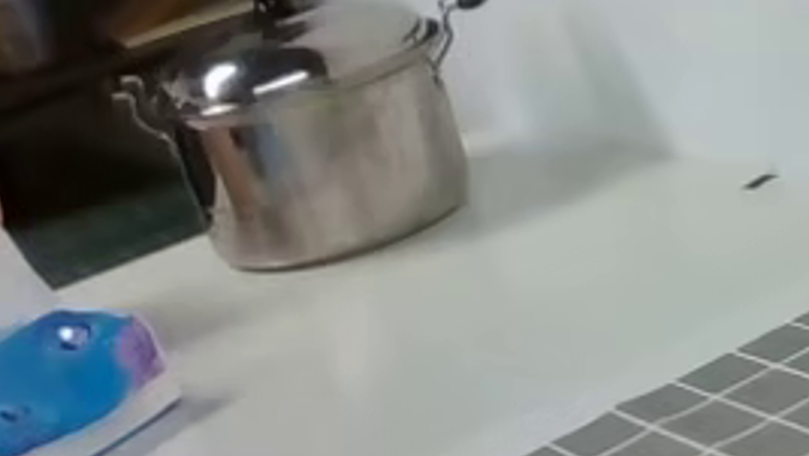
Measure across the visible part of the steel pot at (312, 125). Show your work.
Real size: about 17.5 cm
Opposite edges: (296, 17), (358, 251)
Size in the image = sqrt((358 - 296)^2 + (251 - 17)^2) = 242 px
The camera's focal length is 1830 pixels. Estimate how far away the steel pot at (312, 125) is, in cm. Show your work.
Distance = focal length * real size / size in the image = 1830 * 17.5 / 242 = 132.3 cm
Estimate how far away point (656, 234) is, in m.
1.173
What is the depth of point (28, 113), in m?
1.783
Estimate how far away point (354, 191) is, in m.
1.269
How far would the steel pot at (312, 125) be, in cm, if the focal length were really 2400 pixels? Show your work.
Distance = focal length * real size / size in the image = 2400 * 17.5 / 242 = 173.6 cm
